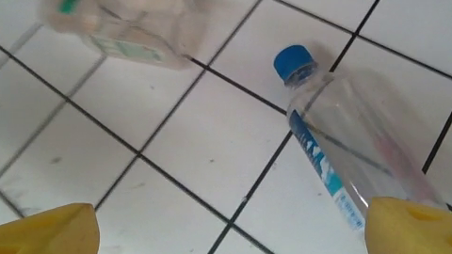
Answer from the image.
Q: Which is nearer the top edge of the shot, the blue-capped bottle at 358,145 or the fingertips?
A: The blue-capped bottle at 358,145 is closer to the top edge than the fingertips.
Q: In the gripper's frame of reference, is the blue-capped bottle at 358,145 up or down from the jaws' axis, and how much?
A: Move the gripper 10.5 cm down.
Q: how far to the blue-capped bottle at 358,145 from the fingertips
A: Looks like 23.1 cm.
